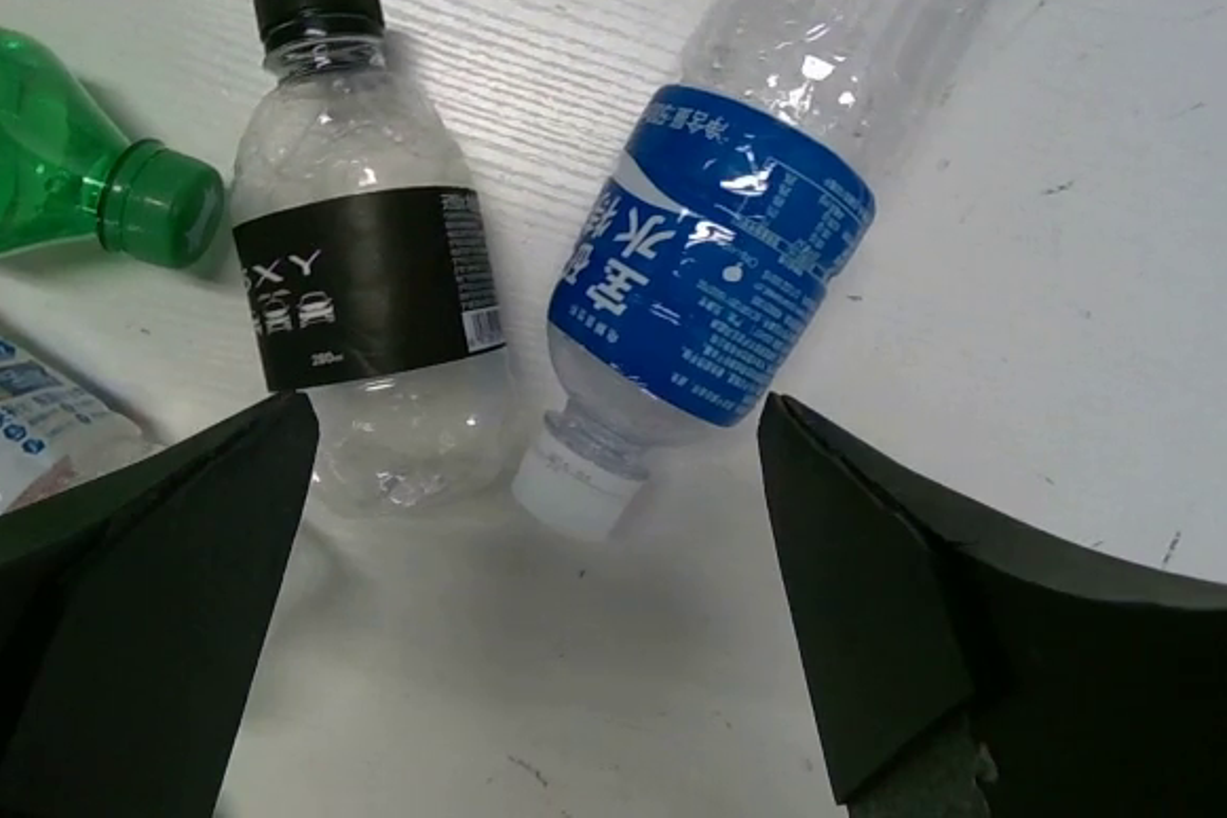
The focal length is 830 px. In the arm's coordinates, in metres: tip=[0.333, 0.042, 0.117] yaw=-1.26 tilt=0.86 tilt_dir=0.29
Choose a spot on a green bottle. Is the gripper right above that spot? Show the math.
Green bottle: at (9, 161)
Where the gripper would land: (544, 367)
Error right in the image ≈ -0.131 m
Error up in the image ≈ 0.055 m
Image right, in the arm's axes = (cos(yaw), sin(yaw)) = (cos(-1.26), sin(-1.26)) = (0.306, -0.952)
Image up, in the arm's axes = (-sin(yaw), cos(yaw)) = (0.952, 0.306)
Move = error right × image right + error up × image up = -0.131 × (0.306, -0.952) + 0.055 × (0.952, 0.306) = (0.012, 0.142) m
Goal = tip + move = (0.333, 0.042) + (0.012, 0.142) = (0.345, 0.184) m
Length of the move = √(0.012² + 0.142²) = 0.143 m
Lined up (within 0.02 m)? 0.143 ≥ 0.02, so no
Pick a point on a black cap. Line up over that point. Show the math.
Black cap: at (313, 3)
Where the gripper would land: (544, 367)
Error right in the image ≈ -0.057 m
Error up in the image ≈ 0.094 m
Image right, in the arm's axes = (cos(yaw), sin(yaw)) = (cos(-1.26), sin(-1.26)) = (0.306, -0.952)
Image up, in the arm's axes = (-sin(yaw), cos(yaw)) = (0.952, 0.306)
Move = error right × image right + error up × image up = -0.057 × (0.306, -0.952) + 0.094 × (0.952, 0.306) = (0.072, 0.083) m
Goal = tip + move = (0.333, 0.042) + (0.072, 0.083) = (0.405, 0.125) m
Length of the move = √(0.072² + 0.083²) = 0.110 m
Lined up to begin with (within 0.02 m)? 0.110 ≥ 0.02, so no
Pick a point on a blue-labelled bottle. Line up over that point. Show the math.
Blue-labelled bottle: at (735, 203)
Where the gripper would land: (544, 367)
Error right in the image ≈ 0.044 m
Error up in the image ≈ 0.043 m
Image right, in the arm's axes = (cos(yaw), sin(yaw)) = (cos(-1.26), sin(-1.26)) = (0.306, -0.952)
Image up, in the arm's axes = (-sin(yaw), cos(yaw)) = (0.952, 0.306)
Move = error right × image right + error up × image up = 0.044 × (0.306, -0.952) + 0.043 × (0.952, 0.306) = (0.054, -0.029) m
Goal = tip + move = (0.333, 0.042) + (0.054, -0.029) = (0.387, 0.013) m
Length of the move = √(0.054² + (-0.029)²) = 0.061 m
Lined up to begin with (within 0.02 m)? 0.061 ≥ 0.02, so no
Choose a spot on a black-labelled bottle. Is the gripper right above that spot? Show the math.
Black-labelled bottle: at (355, 210)
Where the gripper would land: (544, 367)
Error right in the image ≈ -0.043 m
Error up in the image ≈ 0.042 m
Image right, in the arm's axes = (cos(yaw), sin(yaw)) = (cos(-1.26), sin(-1.26)) = (0.306, -0.952)
Image up, in the arm's axes = (-sin(yaw), cos(yaw)) = (0.952, 0.306)
Move = error right × image right + error up × image up = -0.043 × (0.306, -0.952) + 0.042 × (0.952, 0.306) = (0.027, 0.054) m
Goal = tip + move = (0.333, 0.042) + (0.027, 0.054) = (0.360, 0.096) m
Length of the move = √(0.027² + 0.054²) = 0.060 m
Lined up (within 0.02 m)? 0.060 ≥ 0.02, so no
